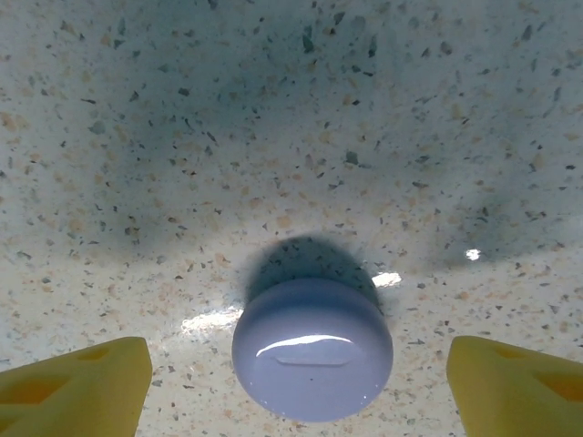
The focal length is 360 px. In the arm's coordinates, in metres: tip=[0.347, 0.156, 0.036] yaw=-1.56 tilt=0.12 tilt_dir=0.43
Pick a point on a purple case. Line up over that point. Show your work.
Purple case: pixel (312, 360)
Going straight down, the gripper lands at: (298, 342)
Offset right in the image ≈ 0.004 m
Offset up in the image ≈ -0.006 m
Image right, in the arm's axes = (cos(yaw), sin(yaw)) = (cos(-1.56), sin(-1.56)) = (0.011, -1.000)
Image up, in the arm's axes = (-sin(yaw), cos(yaw)) = (1.000, 0.011)
Move = offset right · image right + offset up · image up = 0.004 · (0.011, -1.000) + (-0.006) · (1.000, 0.011) = (-0.006, -0.004) m
New position = tip + move = (0.347, 0.156) + (-0.006, -0.004) = (0.341, 0.152) m
Length of the move = √((-0.006)² + (-0.004)²) = 0.007 m
Lined up to begin with (within 0.02 m)? 0.007 < 0.02, so yes
